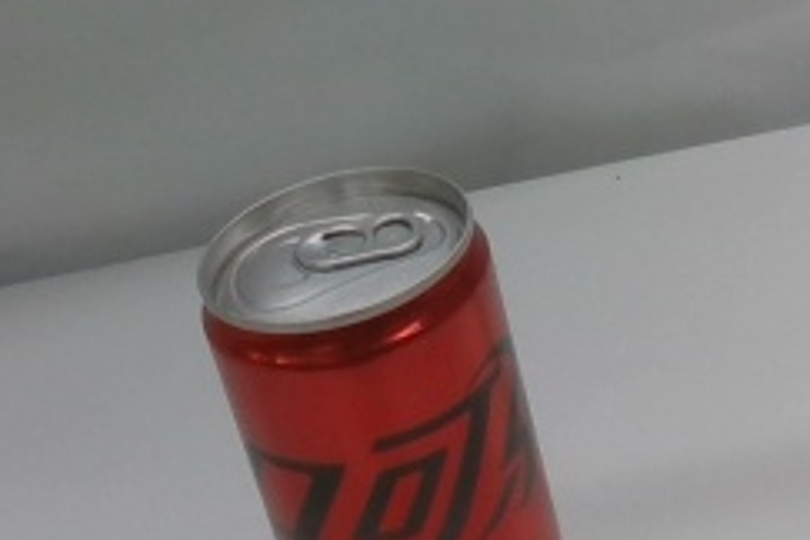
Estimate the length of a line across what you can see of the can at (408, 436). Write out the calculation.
Physical span ≈ 5.3 cm
Edges: (254, 475), (529, 407)
Span in the image = √((529 − 254)² + (475 − 407)²) = 283 px
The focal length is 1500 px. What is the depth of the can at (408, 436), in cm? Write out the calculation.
Distance = focal length × physical span / span in the image = 1500 × 5.3 / 283 = 28.1 cm
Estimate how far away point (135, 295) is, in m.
0.600
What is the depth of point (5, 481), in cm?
50.4
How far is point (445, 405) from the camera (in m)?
0.264
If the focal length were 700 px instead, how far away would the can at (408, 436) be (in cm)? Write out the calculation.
Distance = focal length × physical span / span in the image = 700 × 5.3 / 283 = 13.1 cm
